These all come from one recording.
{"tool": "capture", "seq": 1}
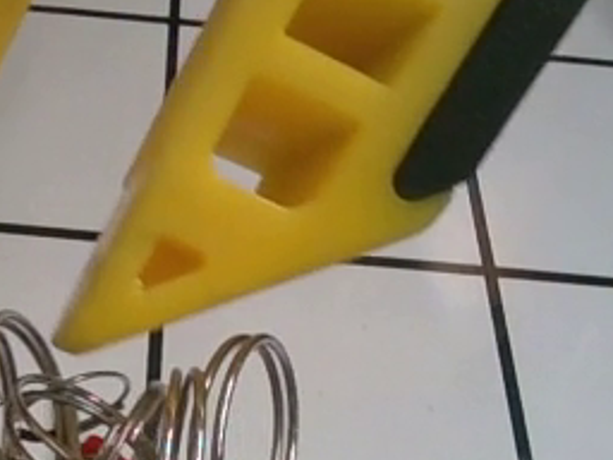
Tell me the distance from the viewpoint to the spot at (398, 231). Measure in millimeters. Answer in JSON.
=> {"answer_mm": 88}
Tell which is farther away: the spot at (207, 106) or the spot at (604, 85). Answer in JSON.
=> {"answer": "spot at (604, 85)"}
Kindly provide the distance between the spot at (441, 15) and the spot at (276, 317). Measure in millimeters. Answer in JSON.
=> {"answer_mm": 198}
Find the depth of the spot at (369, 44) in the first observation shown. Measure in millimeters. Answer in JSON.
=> {"answer_mm": 91}
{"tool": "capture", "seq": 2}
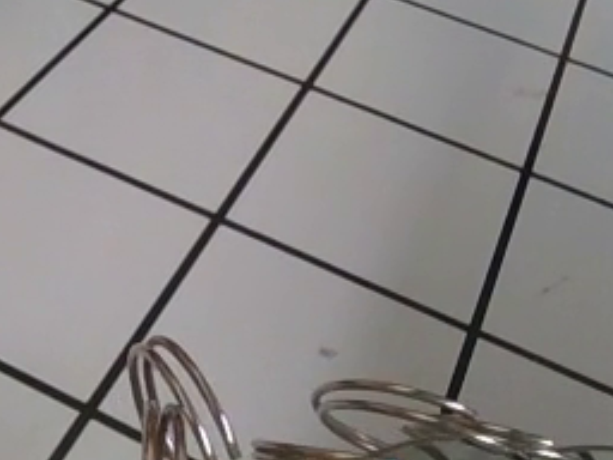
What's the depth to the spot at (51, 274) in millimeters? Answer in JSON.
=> {"answer_mm": 319}
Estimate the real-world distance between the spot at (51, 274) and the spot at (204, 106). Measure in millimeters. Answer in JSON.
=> {"answer_mm": 117}
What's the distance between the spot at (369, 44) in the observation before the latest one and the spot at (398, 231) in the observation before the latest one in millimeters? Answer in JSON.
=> {"answer_mm": 18}
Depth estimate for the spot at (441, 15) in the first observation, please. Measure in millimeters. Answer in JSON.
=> {"answer_mm": 83}
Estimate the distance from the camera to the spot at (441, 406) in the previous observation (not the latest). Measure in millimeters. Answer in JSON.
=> {"answer_mm": 269}
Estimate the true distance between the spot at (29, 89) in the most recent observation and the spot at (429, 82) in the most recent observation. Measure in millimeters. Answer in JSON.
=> {"answer_mm": 184}
